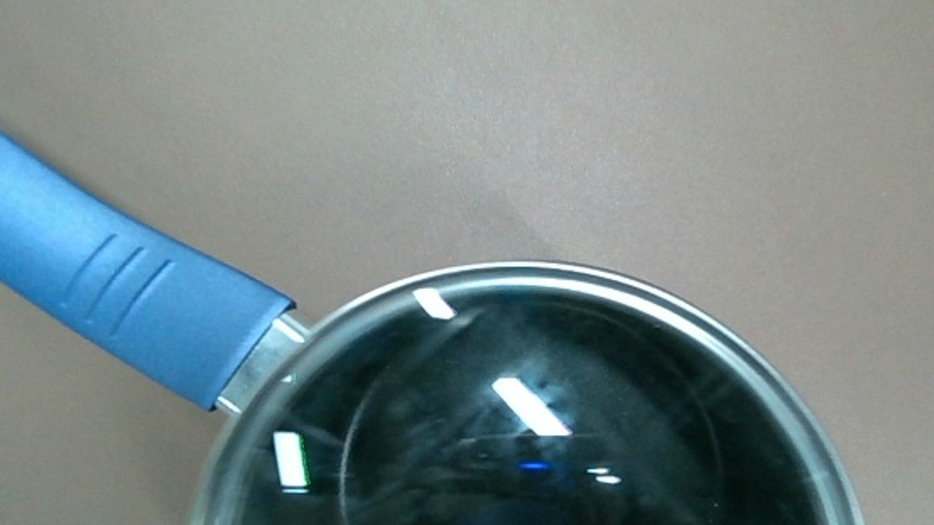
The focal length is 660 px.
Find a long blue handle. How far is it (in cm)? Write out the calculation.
Location: (181, 316)
Edge pixels: (82, 333), (144, 224)
Size in the image = sqrt((144 - 82)**2 + (333 - 224)**2) = 125 px
Physical size ~ 3.2 cm
Distance = focal length * physical size / size in the image = 660 * 3.2 / 125 = 16.9 cm
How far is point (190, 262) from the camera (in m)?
0.172
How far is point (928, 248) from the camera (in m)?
0.257
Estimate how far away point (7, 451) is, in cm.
25.3
